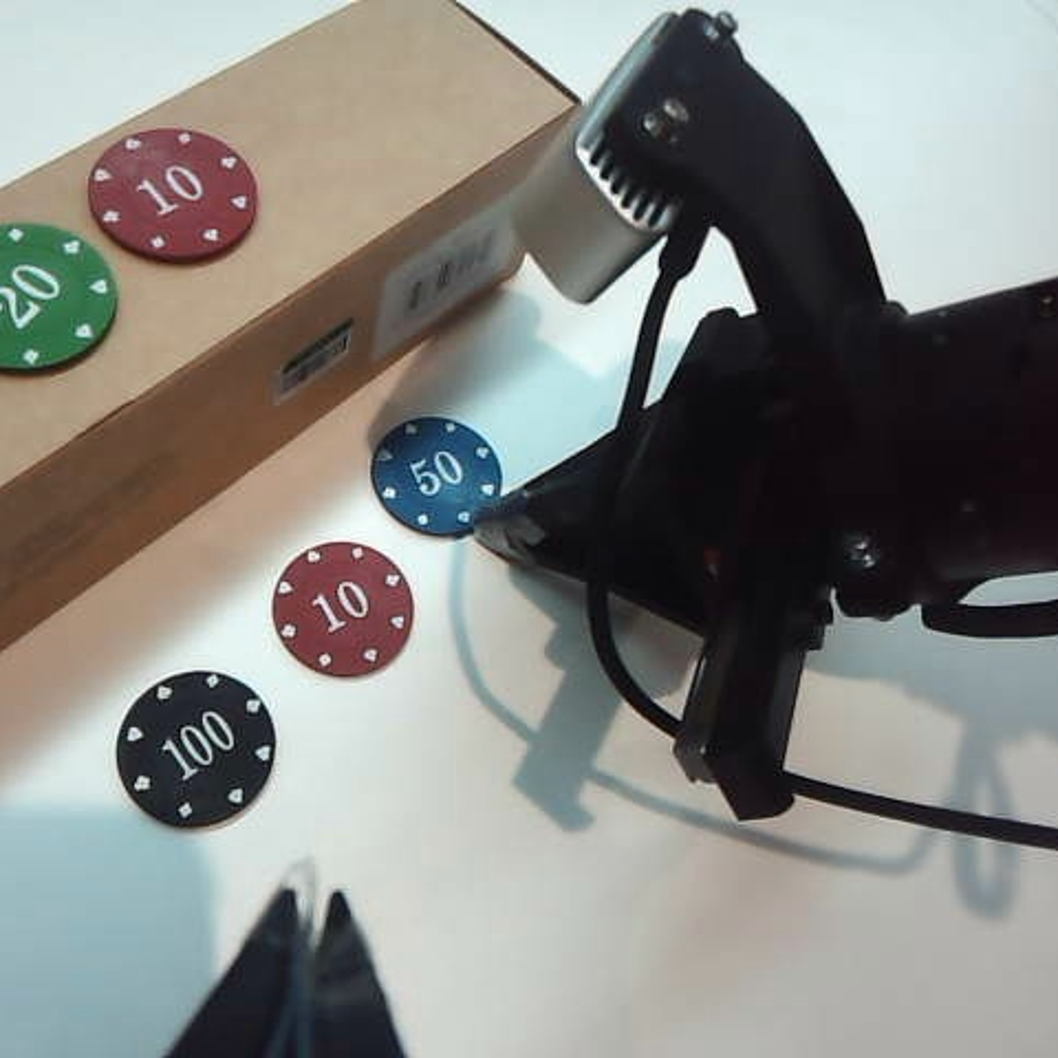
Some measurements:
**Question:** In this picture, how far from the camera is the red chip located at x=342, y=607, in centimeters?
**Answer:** Approximately 27.0 cm

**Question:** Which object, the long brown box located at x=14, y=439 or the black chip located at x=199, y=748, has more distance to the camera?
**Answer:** The black chip

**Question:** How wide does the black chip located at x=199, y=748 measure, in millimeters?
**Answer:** Approximately 38 mm

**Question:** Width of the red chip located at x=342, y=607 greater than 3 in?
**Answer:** No

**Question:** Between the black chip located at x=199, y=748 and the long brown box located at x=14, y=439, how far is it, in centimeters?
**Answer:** Approximately 8.9 cm

